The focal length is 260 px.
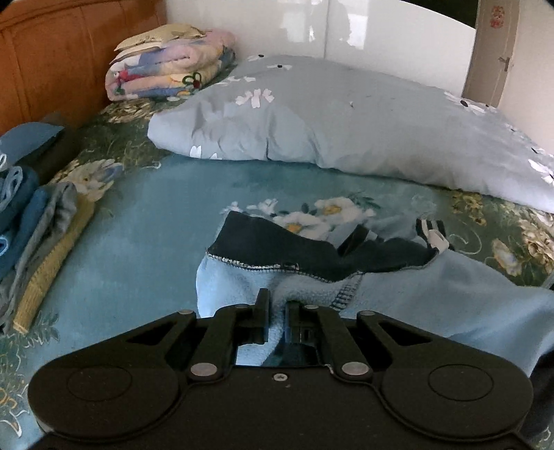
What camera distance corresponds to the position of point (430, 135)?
49.9cm

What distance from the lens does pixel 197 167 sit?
0.47 meters

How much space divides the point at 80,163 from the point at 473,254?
34.22 inches

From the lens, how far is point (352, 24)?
1159mm

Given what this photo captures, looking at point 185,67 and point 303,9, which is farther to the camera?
point 303,9

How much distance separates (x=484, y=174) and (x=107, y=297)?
71.7 centimetres

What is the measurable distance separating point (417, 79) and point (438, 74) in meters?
0.17

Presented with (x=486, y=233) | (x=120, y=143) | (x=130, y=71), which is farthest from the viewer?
(x=130, y=71)

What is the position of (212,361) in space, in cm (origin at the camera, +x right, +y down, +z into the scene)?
(-1.9, 3.5, 6.2)

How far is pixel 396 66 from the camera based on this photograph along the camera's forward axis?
130.4 centimetres

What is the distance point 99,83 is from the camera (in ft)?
2.33

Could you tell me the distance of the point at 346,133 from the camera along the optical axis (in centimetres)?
45.7

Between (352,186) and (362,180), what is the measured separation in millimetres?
31

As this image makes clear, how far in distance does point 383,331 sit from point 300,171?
415 millimetres

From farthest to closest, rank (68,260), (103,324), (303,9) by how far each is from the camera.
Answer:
1. (303,9)
2. (68,260)
3. (103,324)

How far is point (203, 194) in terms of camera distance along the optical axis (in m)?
0.42

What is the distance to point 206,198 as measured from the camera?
16.18 inches

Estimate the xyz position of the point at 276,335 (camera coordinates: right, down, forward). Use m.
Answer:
(-0.003, 0.051, 0.120)

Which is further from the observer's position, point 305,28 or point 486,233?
point 305,28

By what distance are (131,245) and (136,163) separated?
0.25m

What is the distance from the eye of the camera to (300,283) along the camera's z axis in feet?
0.44

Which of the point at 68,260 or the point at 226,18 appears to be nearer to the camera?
the point at 68,260

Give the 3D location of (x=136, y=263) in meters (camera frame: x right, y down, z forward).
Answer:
(-0.199, 0.044, 0.312)
